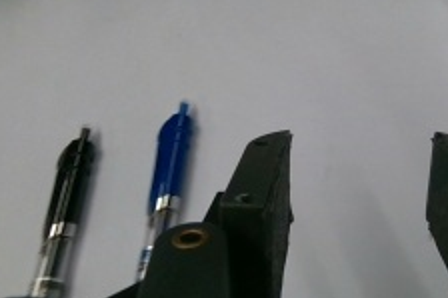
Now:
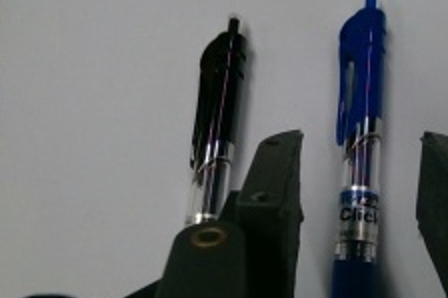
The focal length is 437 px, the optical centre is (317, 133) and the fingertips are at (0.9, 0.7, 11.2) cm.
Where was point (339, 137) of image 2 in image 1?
[148, 209]
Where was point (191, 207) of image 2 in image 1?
[35, 273]
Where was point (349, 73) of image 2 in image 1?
[161, 162]
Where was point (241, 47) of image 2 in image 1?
[87, 150]
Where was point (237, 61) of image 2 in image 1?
[83, 161]
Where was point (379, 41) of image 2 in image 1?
[184, 137]
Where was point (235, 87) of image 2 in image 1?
[80, 181]
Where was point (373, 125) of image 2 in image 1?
[170, 200]
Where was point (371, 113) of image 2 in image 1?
[171, 191]
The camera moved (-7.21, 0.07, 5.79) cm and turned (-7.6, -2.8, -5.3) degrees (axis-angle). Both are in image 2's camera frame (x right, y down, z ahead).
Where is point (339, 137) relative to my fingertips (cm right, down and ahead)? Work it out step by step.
Match in image 1: (148, 209)
Lens distortion: small
With the camera's turn undone = (148, 209) rotated by (7.6, 2.8, 5.3) degrees = (170, 135)
Shift in x = 170 − 339 = -169 px
Pixels from centre = 170 − 317 = -147 px
Depth = (focal length × move right − pixels from centre × move ahead) / shift = (437 × (-7.21) − (-147) × 5.79) / (-169) = (-3150.77 − (-851.13)) / (-169) = -2299.64 / (-169) = 13.6 cm
Right of the camera = (x − centre x) × depth / focal length = (339 − 317) × 13.6 / 437 = 0.7 cm
Down from the camera = (y − centre y) × depth / focal length = (137 − 133) × 13.6 / 437 = 0.1 cm
From the fingertips = (right, down, depth) − fingertips = (0.7, 0.1, 13.6) − (0.9, 0.7, 11.2) = (-0.2, -0.6, 2.4) cm
Is that point where the fingertips would close? no
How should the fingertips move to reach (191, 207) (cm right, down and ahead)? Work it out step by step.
Match in image 1: (35, 273)
Lens distortion: small
With the camera's turn undone = (35, 273) rotated by (7.6, 2.8, 5.3) degrees = (63, 184)
Shift in x = 63 − 191 = -128 px
Pixels from centre = 63 − 317 = -254 px
Depth = (focal length × move right − pixels from centre × move ahead) / shift = (437 × (-7.21) − (-254) × 5.79) / (-128) = (-3150.77 − (-1470.66)) / (-128) = -1680.11 / (-128) = 13.1 cm
Right of the camera = (x − centre x) × depth / focal length = (191 − 317) × 13.1 / 437 = -3.8 cm
Down from the camera = (y − centre y) × depth / focal length = (207 − 133) × 13.1 / 437 = 2.2 cm
From the fingertips = (right, down, depth) − fingertips = (-3.8, 2.2, 13.1) − (0.9, 0.7, 11.2) = (-4.7, 1.5, 1.9) cm
Is that point where the fingertips would close? no
